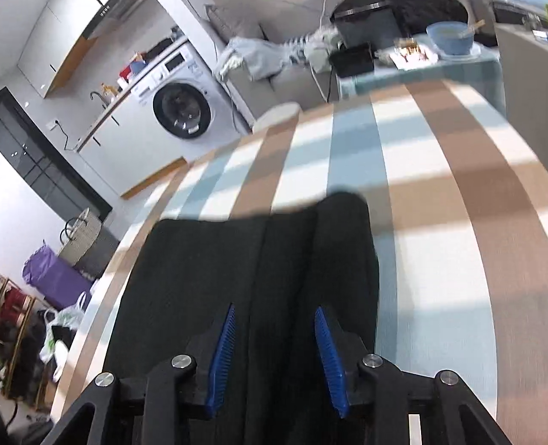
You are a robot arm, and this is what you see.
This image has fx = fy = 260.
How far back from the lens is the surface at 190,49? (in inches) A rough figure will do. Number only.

55

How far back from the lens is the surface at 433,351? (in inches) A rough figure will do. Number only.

5

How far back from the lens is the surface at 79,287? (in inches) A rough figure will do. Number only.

49

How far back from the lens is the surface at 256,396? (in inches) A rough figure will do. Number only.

5

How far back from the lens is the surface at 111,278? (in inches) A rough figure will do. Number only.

16

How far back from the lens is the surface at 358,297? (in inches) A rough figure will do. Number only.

6

